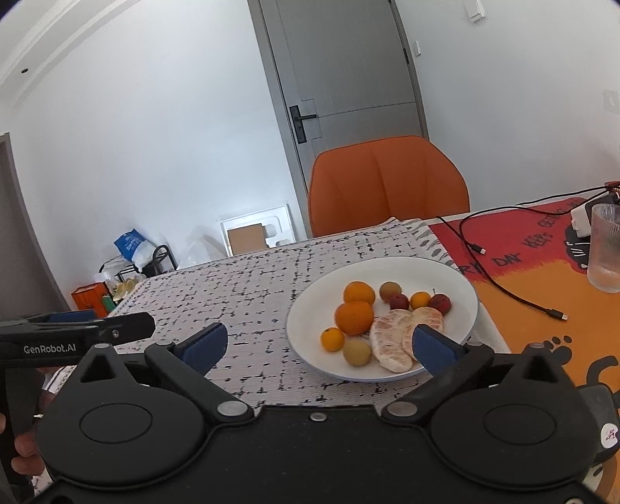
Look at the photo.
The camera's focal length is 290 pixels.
<question>Compute the depth of the surface at (434, 100) in camera coordinates.</question>
<answer>About 133.6 cm.</answer>
<question>The surface at (428, 198) — depth?</question>
<answer>About 80.7 cm.</answer>
<question>I need to know which of the surface at (205, 288) and the surface at (447, 404) is farther from the camera.</question>
<answer>The surface at (205, 288).</answer>
<question>Camera distance of the surface at (408, 177)?</question>
<answer>About 81.5 cm.</answer>
<question>Please compute the straight-line distance between the surface at (434, 100) and the surface at (408, 177).</question>
<answer>About 89.1 cm.</answer>
